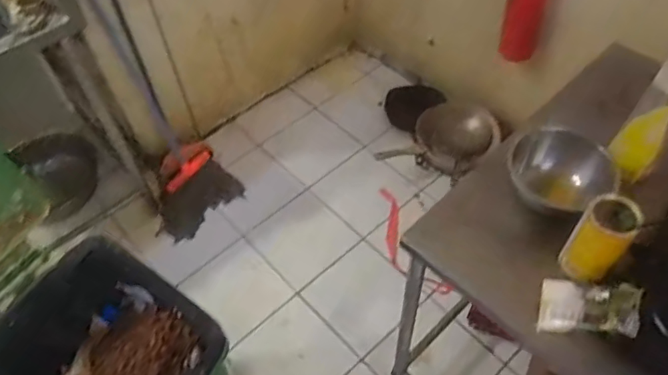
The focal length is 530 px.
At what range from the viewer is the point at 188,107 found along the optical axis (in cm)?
206.0

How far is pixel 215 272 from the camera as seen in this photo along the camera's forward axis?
1.915 meters

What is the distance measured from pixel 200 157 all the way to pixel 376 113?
2.566 feet

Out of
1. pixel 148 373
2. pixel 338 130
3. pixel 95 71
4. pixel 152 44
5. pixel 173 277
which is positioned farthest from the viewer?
pixel 338 130

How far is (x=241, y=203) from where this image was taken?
6.784 feet

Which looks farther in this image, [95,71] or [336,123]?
[336,123]

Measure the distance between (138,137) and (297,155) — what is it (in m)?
0.629

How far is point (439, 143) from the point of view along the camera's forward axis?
213.5 centimetres

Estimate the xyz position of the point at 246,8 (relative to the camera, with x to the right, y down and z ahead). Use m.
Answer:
(-0.346, -0.709, 2.107)

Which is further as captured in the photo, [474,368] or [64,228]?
[64,228]

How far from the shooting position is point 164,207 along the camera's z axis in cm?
196.2

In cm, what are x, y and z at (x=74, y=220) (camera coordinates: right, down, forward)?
(-93.5, 11.9, 191.9)

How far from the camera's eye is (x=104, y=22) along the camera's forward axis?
1.569 m

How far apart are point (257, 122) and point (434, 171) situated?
0.764 metres

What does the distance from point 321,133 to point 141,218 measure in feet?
2.615

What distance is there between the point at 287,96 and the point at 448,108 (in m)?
0.688

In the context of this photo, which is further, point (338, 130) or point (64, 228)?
point (338, 130)

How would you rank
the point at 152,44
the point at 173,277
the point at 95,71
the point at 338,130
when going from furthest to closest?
the point at 338,130 → the point at 173,277 → the point at 152,44 → the point at 95,71

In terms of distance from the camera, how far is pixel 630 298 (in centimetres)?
73.2

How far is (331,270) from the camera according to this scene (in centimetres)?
179.8

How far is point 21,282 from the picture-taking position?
3.735 ft

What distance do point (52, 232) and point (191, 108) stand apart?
678mm

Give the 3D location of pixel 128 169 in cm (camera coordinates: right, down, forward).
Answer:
(-72.7, -6.5, 188.7)
